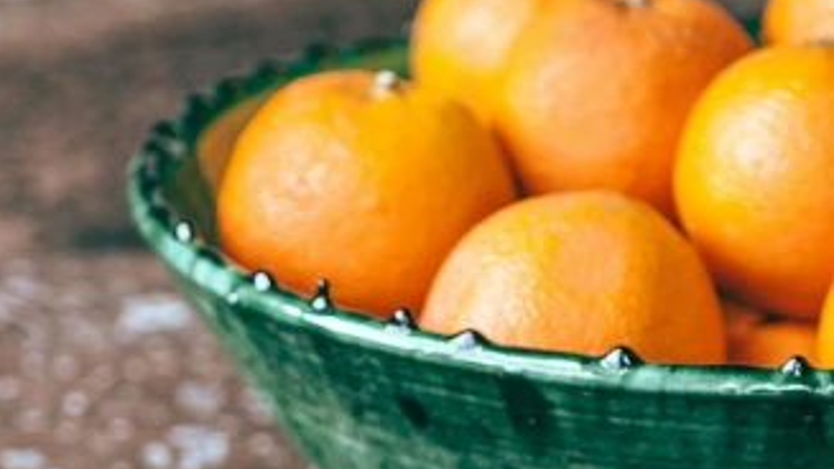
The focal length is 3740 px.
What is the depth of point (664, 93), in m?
0.926
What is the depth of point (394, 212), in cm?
90.5
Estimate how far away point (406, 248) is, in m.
0.907
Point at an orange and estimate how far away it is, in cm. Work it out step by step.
Pixel: (580, 281)
Edges: (442, 266), (717, 296)
Size in pixels = sqrt((717 - 442)**2 + (296 - 266)**2) = 277 px
Actual size ~ 6.4 cm
Depth = focal length * actual size / size in pixels = 3740 * 6.4 / 277 = 86.4 cm
